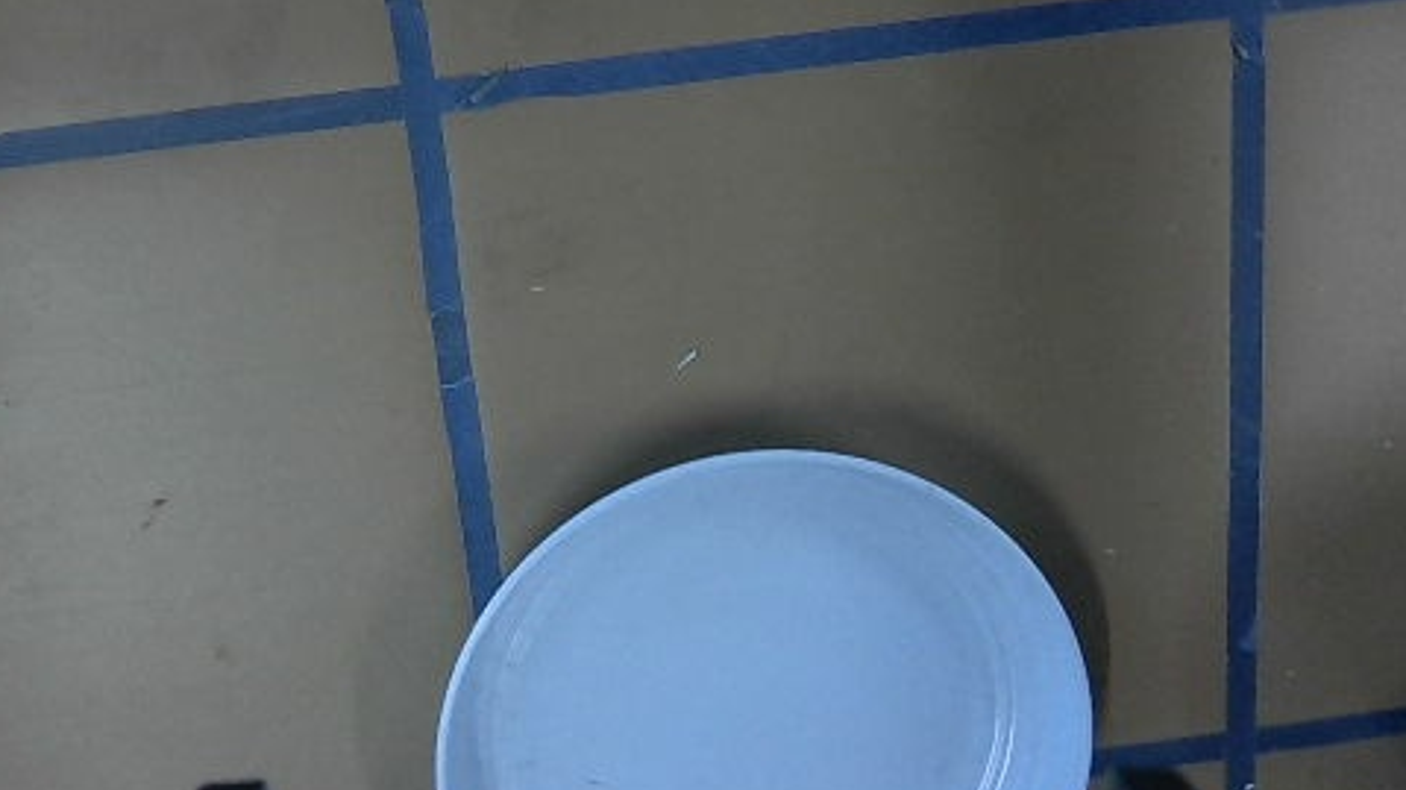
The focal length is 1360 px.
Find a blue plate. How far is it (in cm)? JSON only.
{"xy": [767, 723], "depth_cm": 43.4}
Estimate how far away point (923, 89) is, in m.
0.392
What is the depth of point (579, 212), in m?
0.396
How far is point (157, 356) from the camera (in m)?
0.400
